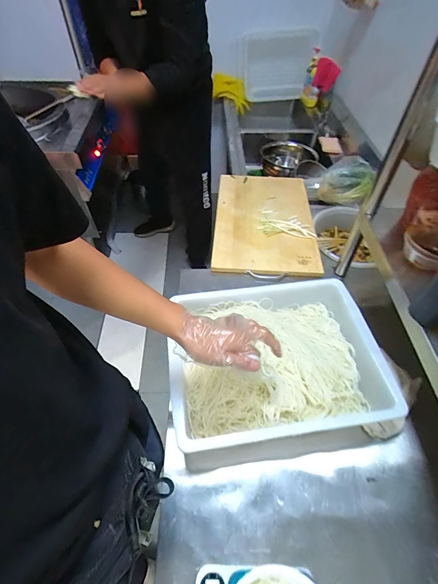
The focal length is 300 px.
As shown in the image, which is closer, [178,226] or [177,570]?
[177,570]

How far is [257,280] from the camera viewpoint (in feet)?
3.091

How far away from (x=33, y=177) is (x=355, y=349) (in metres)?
0.671

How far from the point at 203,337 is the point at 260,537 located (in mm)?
398

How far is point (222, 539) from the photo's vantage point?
547 mm

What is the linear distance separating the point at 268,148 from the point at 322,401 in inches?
60.64

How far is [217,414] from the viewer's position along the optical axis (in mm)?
601

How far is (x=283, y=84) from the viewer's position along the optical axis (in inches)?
80.86

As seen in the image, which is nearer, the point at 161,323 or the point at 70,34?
the point at 161,323

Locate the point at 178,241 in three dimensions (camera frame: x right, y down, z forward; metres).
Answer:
(-0.295, -0.369, 2.188)

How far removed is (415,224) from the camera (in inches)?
26.77

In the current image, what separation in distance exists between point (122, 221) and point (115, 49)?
4.219 ft

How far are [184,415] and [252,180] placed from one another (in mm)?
1012

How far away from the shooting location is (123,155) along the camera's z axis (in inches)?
91.66

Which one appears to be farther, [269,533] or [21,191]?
[269,533]

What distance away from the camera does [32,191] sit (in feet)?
0.906

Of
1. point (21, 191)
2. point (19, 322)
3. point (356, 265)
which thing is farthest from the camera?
point (356, 265)

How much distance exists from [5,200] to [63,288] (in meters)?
0.169

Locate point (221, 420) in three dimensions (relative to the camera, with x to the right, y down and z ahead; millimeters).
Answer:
(5, 256, 599)

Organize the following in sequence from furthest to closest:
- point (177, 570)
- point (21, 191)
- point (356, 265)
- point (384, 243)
point (356, 265) > point (384, 243) > point (177, 570) > point (21, 191)

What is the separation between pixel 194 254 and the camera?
2139 mm

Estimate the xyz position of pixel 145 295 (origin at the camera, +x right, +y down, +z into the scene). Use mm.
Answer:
(-110, 5, 453)

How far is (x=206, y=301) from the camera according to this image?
2.461 feet
